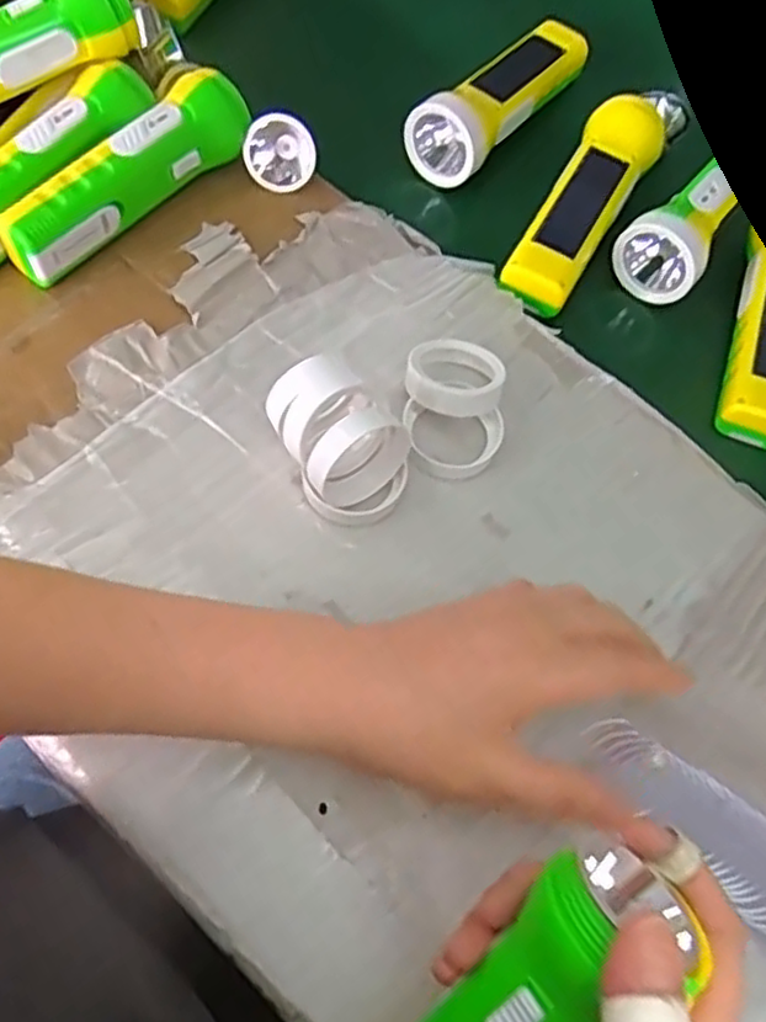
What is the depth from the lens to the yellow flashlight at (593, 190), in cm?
48.7
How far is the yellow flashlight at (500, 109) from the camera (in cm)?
52.6
